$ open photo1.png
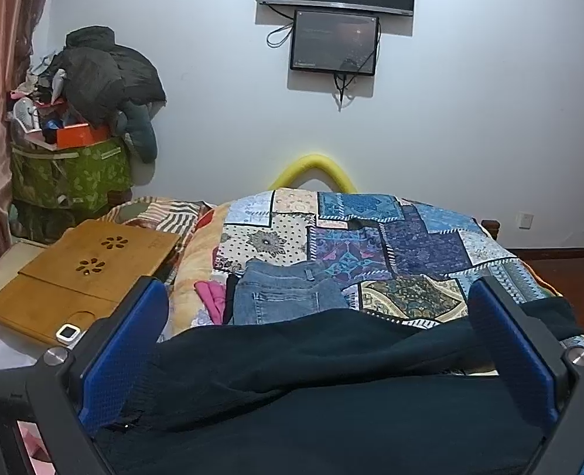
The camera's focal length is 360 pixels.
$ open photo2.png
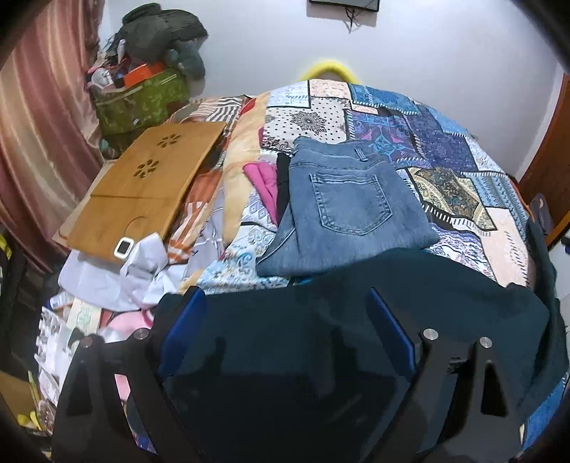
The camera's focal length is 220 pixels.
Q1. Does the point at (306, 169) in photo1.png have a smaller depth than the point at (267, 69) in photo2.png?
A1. No.

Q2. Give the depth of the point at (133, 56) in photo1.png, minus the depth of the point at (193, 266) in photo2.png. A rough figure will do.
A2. 4 ft.

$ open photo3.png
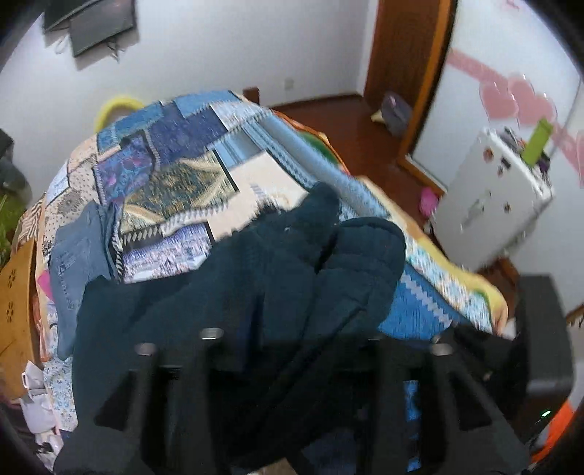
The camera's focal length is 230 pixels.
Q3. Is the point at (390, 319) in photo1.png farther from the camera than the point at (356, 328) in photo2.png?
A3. Yes.

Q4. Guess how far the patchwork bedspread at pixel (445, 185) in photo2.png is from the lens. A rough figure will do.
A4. 1 ft.

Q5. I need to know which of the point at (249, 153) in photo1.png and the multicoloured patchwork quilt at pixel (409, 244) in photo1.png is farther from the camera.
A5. The point at (249, 153) in photo1.png.

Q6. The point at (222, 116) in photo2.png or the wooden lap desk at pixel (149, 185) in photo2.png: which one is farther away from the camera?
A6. The point at (222, 116) in photo2.png.

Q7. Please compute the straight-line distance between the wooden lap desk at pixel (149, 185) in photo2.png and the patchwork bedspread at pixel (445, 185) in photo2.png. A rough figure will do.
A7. 2 ft.

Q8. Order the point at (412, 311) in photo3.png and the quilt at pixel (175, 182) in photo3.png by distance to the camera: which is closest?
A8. The point at (412, 311) in photo3.png.

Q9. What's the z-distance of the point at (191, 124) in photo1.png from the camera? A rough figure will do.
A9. 6 ft.

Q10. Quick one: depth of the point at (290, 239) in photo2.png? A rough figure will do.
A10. 1 ft.

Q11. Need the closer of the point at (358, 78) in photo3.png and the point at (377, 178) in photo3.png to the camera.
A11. The point at (377, 178) in photo3.png.

